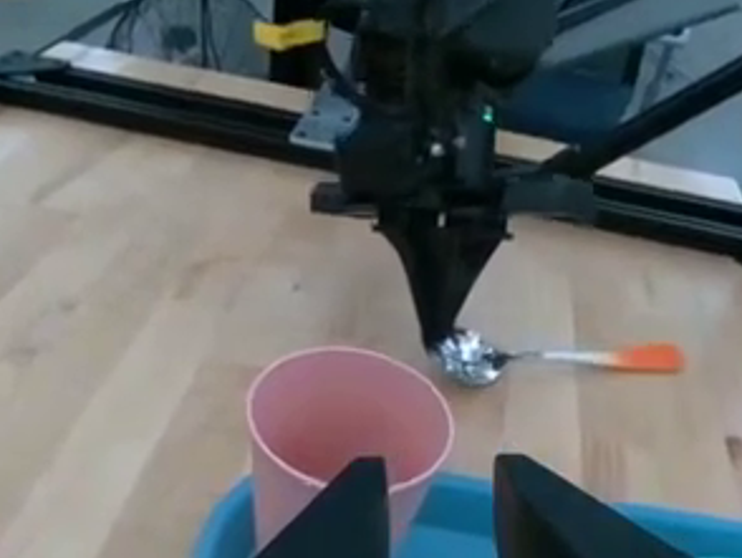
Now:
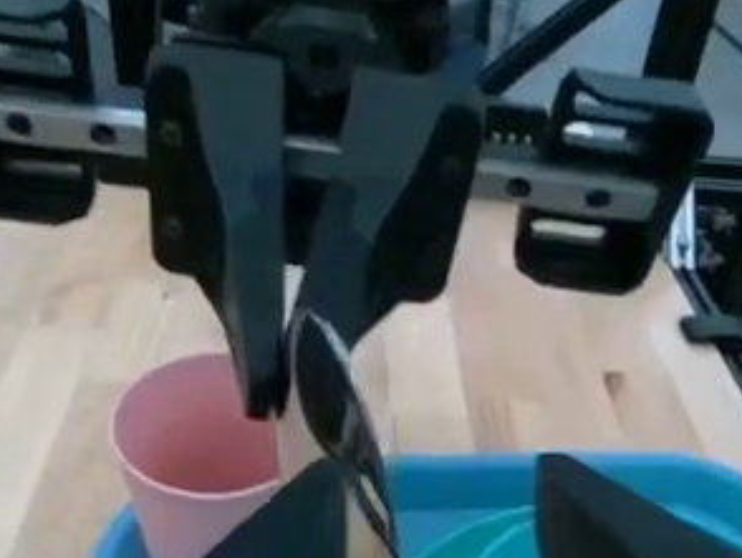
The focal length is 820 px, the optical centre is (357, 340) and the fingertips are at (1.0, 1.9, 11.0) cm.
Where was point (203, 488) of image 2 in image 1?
[321, 476]
